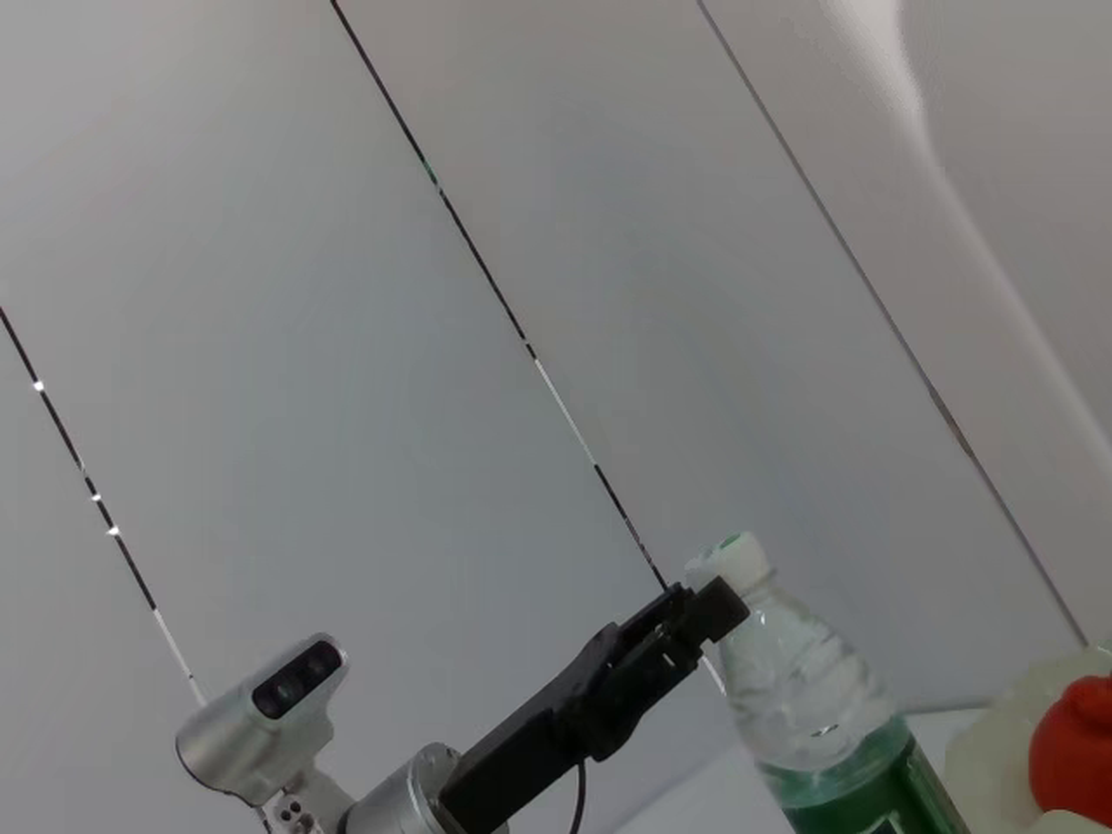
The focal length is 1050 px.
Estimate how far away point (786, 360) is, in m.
0.763
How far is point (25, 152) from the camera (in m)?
0.906
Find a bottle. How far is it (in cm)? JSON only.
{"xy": [843, 765], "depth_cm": 40.8}
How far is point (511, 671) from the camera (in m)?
0.938
